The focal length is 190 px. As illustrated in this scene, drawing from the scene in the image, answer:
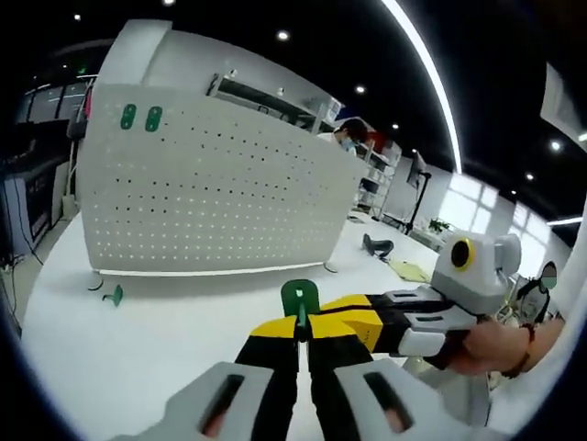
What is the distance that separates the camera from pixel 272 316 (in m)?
0.37

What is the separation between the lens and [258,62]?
6.884 ft

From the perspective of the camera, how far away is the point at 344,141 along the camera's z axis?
138.4 centimetres

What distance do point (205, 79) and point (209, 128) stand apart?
2.58 meters

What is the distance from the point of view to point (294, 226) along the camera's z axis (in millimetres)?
510

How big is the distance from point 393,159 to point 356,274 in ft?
15.45

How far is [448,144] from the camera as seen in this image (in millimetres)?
3338

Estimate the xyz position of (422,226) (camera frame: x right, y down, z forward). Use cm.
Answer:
(234.2, 2.6, 312.5)

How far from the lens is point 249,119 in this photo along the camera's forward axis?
0.32 meters

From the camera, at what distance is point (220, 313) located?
323 mm

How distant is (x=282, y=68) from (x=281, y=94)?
3.036ft

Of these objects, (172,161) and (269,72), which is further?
(269,72)

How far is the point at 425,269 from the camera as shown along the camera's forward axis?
925mm

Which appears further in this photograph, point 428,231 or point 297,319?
point 428,231

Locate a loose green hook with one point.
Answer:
(114,295)

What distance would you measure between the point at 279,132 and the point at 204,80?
2565mm

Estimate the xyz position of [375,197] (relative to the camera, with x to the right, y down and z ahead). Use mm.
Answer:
(1902, -688, 4476)

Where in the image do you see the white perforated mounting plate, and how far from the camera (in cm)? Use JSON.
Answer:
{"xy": [212, 193], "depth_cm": 34.6}

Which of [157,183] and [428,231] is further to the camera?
[428,231]

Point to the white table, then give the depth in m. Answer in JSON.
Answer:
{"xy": [174, 331], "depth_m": 0.240}
